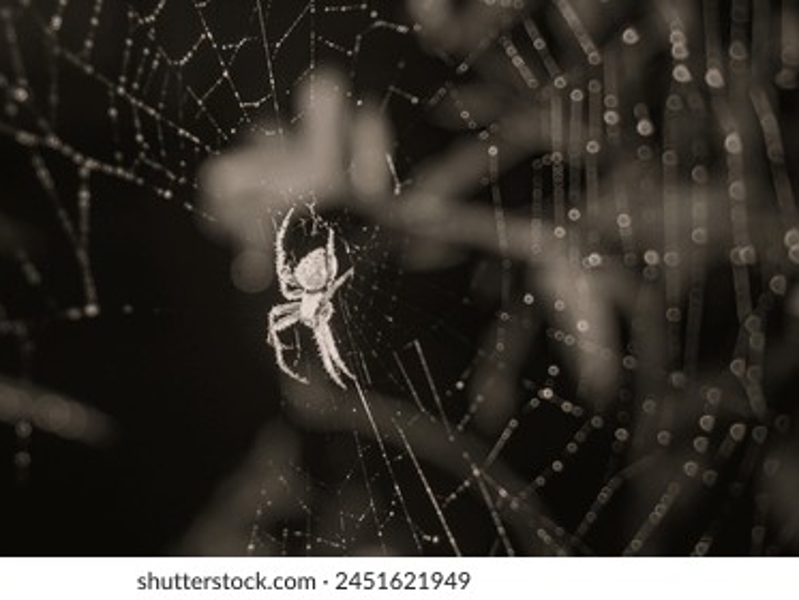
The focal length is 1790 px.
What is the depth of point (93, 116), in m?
0.308
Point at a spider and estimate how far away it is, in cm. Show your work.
Pixel: (309, 303)
Endpoints: (292, 208), (307, 382)
Span in pixels = √((307 − 292)² + (382 − 208)²) = 175 px
Actual span ≈ 3.0 cm
Depth = focal length × actual span / span in pixels = 1790 × 3.0 / 175 = 30.7 cm
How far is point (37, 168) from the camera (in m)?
0.308
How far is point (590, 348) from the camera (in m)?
0.322
